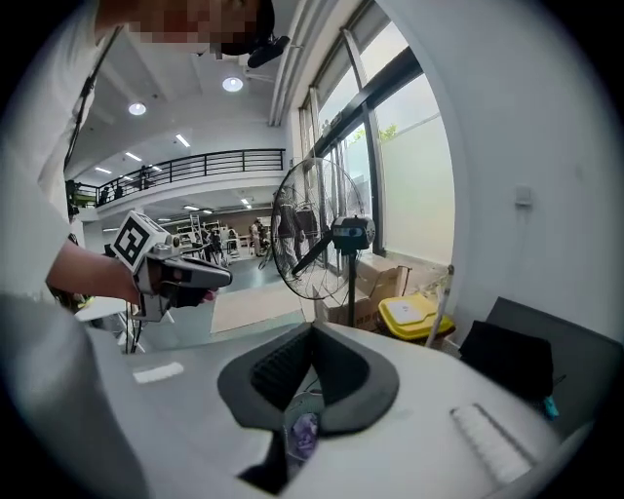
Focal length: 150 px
nearer the camera, the spot at pixel (281,289) or the spot at pixel (320,210):
the spot at pixel (320,210)
the spot at pixel (393,315) depth (from camera):
0.74 metres
distance the spot at pixel (348,127) to the spot at pixel (320,210):
1.86 metres
Distance (the spot at pixel (281,289), the spot at pixel (213,319)):
1.08 metres
Euclidean distance the spot at pixel (393,315) to the spot at pixel (353,130):
2.20 metres
the spot at pixel (213,319) camera distance:
1.57 metres
distant one of the spot at pixel (353,130), the spot at pixel (337,176):
the spot at pixel (353,130)
estimated depth of the spot at pixel (348,127):
1.67 metres
